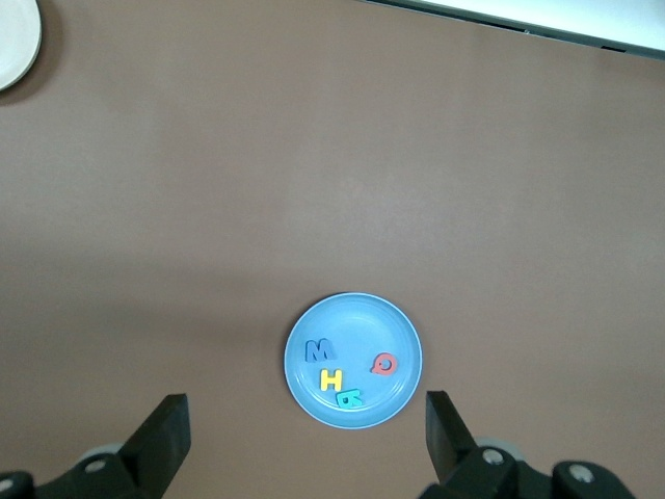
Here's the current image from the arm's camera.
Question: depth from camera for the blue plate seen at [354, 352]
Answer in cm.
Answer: Close to 59.0 cm.

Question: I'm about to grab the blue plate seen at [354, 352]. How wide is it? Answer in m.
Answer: 0.195 m, roughly.

